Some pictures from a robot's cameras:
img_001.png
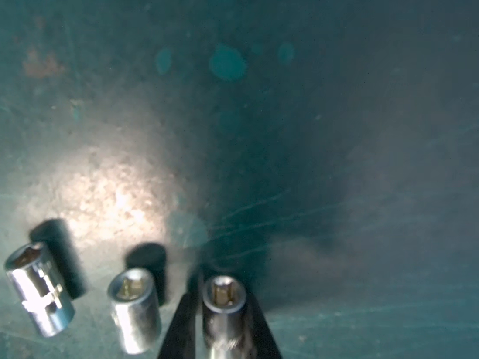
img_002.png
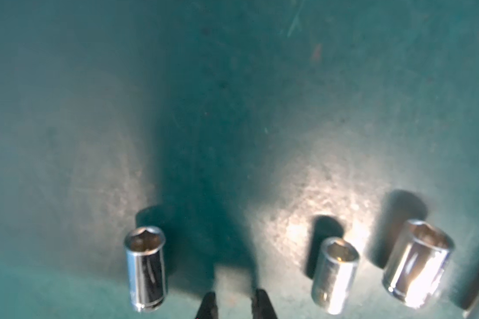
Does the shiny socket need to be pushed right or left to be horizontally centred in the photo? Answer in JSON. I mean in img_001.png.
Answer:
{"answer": "right"}
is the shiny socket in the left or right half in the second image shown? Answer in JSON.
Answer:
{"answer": "right"}
